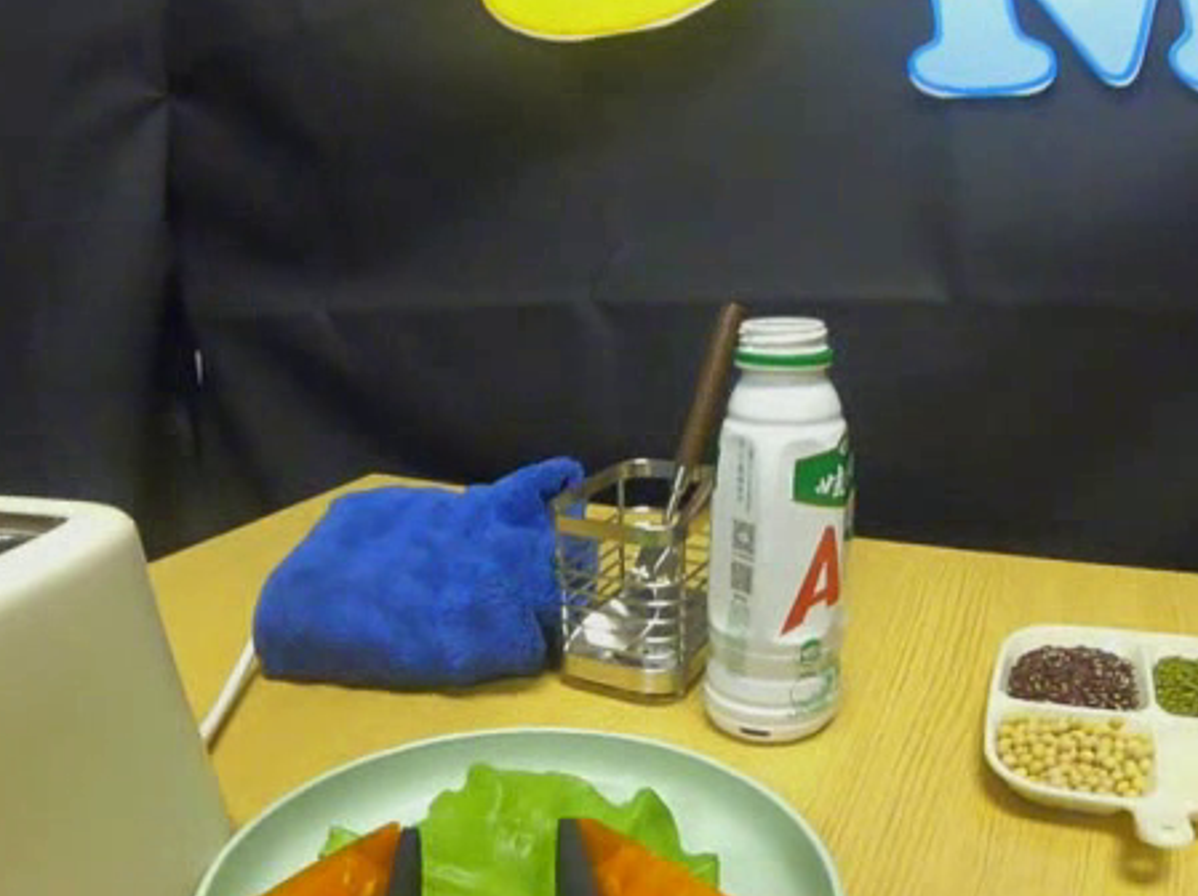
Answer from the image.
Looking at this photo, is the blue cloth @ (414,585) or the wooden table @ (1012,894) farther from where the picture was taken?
That's the blue cloth.
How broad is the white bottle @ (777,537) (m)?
Roughly 0.06 m.
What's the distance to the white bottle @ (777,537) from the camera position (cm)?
34 cm.
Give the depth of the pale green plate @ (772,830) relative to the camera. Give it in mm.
It's 269 mm away.
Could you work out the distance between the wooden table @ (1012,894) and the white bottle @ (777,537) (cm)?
Approximately 19 cm.
